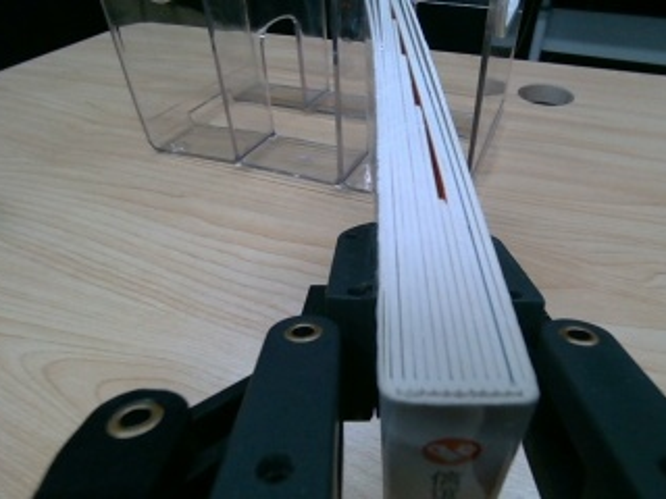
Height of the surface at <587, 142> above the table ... 0.0cm
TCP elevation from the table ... 8.9cm
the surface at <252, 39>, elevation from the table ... 7.8cm
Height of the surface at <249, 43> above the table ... 7.7cm
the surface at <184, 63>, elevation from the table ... 5.0cm
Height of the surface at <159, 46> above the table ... 6.7cm
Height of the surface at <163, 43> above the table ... 6.9cm
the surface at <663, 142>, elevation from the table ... 0.0cm
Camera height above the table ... 16.9cm
